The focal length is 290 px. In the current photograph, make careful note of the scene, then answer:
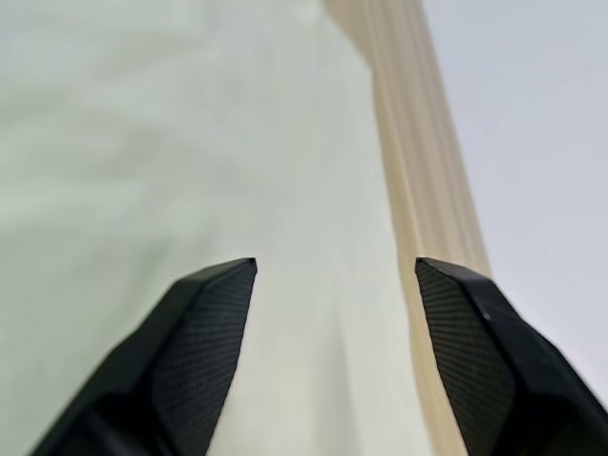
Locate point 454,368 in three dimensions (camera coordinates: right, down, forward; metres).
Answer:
(0.036, 0.031, 0.072)

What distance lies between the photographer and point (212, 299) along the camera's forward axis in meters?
0.07

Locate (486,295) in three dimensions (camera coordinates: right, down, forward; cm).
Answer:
(4.1, 1.2, 6.7)

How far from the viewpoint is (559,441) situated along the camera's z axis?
51 mm

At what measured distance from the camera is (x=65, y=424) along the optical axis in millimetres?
47

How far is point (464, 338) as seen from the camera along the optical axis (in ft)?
0.22

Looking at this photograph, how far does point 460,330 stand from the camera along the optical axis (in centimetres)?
6.9

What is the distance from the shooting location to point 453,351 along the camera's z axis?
72mm

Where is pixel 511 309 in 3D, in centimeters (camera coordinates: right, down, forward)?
(4.4, 1.4, 6.4)

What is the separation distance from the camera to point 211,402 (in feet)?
0.23

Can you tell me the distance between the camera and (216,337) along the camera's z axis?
0.07 meters

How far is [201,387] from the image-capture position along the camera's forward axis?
0.07m
